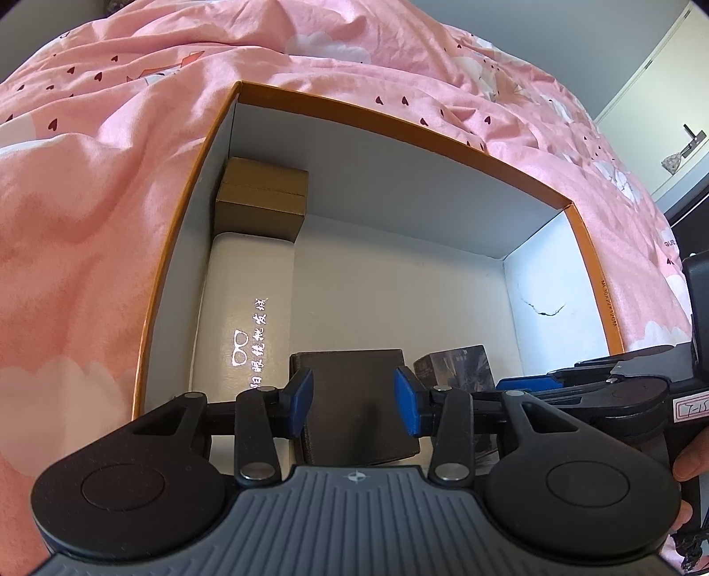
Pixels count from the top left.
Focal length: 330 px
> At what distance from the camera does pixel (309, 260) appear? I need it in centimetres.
25.8 cm
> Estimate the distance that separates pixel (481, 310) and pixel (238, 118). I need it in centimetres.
26.5 cm
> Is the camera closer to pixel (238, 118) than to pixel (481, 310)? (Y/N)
Y
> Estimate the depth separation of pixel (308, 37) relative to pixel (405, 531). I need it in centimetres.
35.9 cm
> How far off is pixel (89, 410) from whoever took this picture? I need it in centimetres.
12.7 cm
